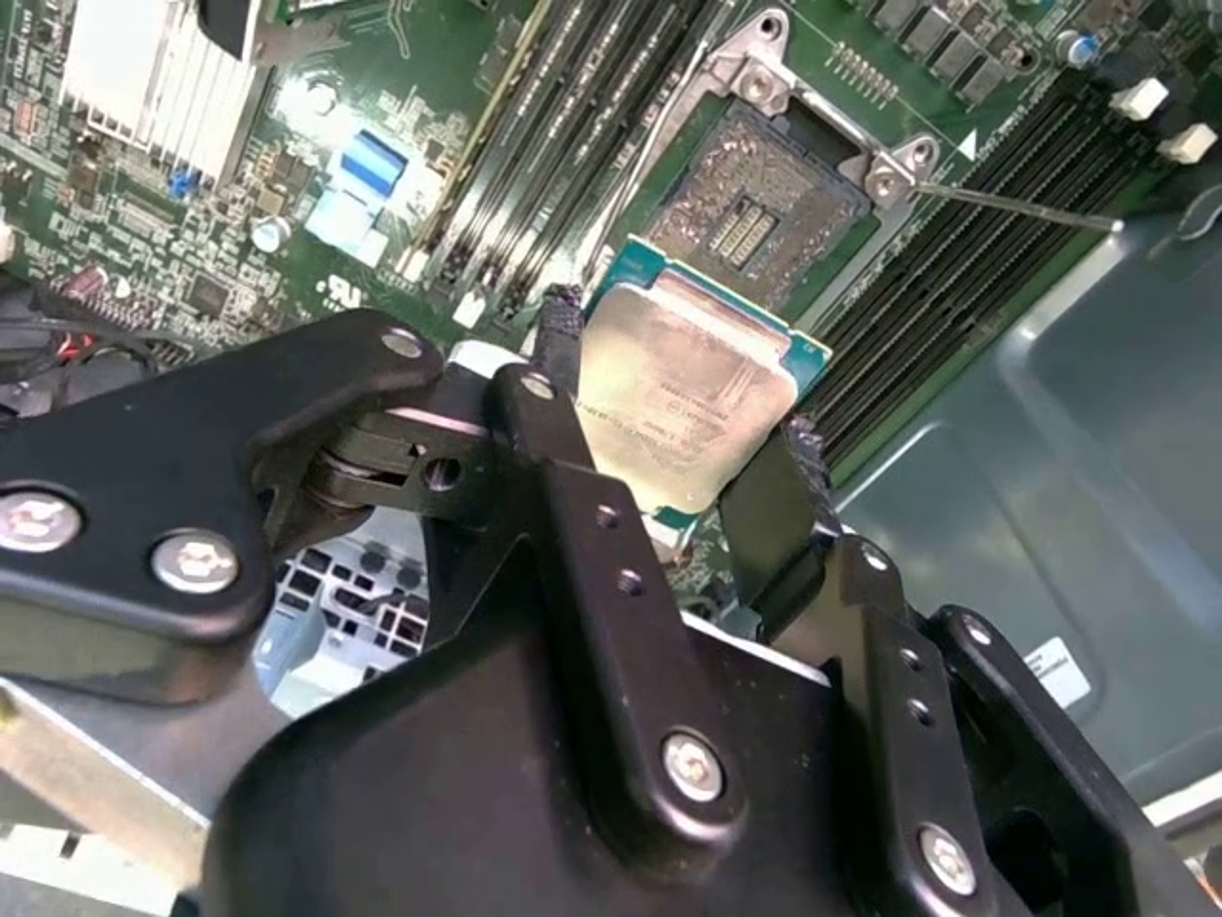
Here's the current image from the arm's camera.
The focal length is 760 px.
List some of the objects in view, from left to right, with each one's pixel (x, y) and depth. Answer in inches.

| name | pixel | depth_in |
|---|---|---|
| silver heat sink | [142, 73] | 7.9 |
| green motherboard | [434, 165] | 8.7 |
| metal CPU socket | [684, 379] | 5.6 |
| metal CPU socket | [755, 211] | 8.7 |

